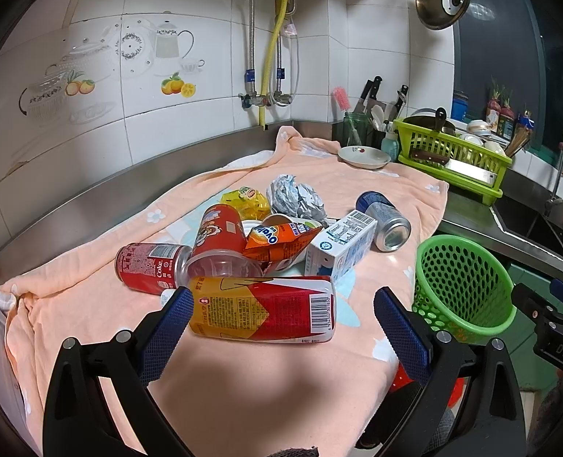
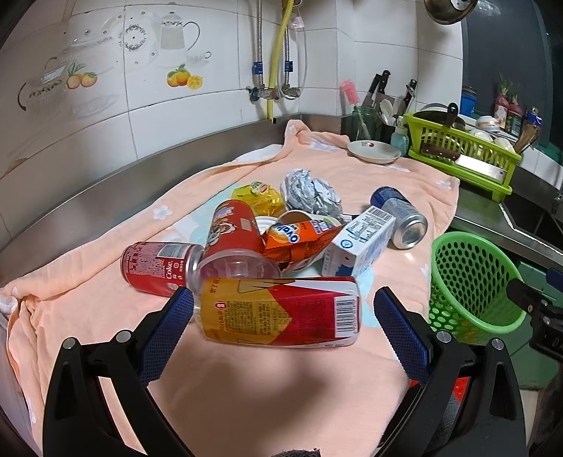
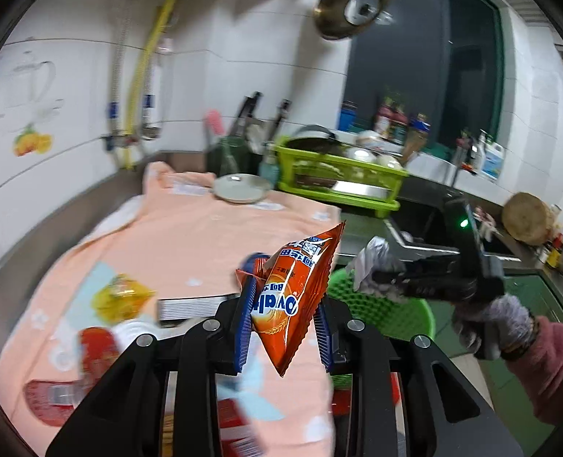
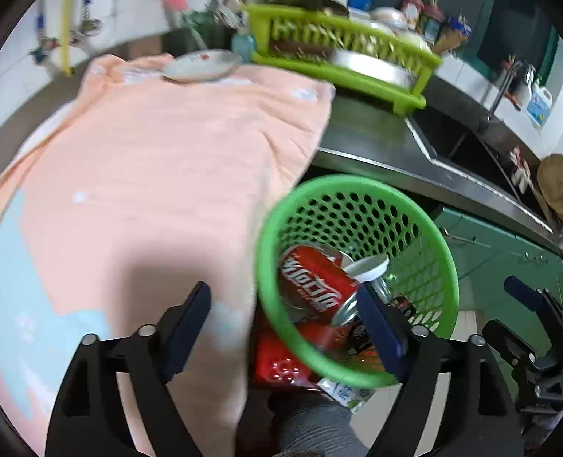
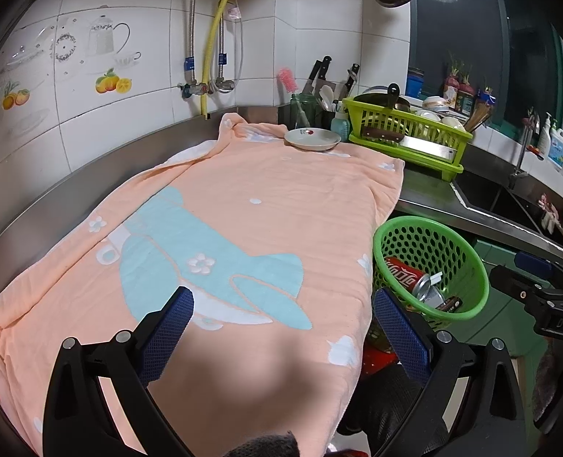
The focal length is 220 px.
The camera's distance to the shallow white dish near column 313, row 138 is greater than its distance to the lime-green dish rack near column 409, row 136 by 18.0 cm.
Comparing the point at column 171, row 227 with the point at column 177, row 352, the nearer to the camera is the point at column 177, row 352.
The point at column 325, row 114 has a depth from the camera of 77.4 cm.
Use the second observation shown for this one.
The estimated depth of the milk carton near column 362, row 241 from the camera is 24.5 cm.
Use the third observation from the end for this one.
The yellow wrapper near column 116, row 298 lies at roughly 24.1 cm from the camera.
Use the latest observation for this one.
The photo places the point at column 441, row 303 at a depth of 39.5 cm.
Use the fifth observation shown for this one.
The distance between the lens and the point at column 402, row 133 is 55.4 cm.
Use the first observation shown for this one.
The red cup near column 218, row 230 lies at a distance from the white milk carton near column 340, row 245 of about 14.3 cm.
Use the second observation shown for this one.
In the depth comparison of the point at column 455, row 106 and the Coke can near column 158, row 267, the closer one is the Coke can near column 158, row 267.
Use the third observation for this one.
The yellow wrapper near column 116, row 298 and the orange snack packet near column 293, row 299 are 28.2 cm apart.
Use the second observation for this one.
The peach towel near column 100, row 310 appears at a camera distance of 22.2 cm.
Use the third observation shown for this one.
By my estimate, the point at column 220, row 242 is 47.7 cm from the camera.
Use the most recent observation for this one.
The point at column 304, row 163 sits 56.6 cm from the camera.
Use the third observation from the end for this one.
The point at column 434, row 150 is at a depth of 94.1 cm.
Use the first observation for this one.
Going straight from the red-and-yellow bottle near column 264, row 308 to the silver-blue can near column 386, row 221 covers 22.7 cm.
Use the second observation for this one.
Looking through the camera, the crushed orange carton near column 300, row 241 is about 20.1 cm away.
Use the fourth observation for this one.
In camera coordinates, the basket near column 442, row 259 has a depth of 26.1 cm.
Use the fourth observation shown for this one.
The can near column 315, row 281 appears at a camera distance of 25.8 cm.
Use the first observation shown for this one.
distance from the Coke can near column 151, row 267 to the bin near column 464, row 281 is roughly 66.6 cm
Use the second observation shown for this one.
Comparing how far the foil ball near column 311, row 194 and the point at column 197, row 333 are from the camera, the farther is the foil ball near column 311, row 194.
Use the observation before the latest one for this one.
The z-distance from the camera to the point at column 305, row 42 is 31.8 cm.
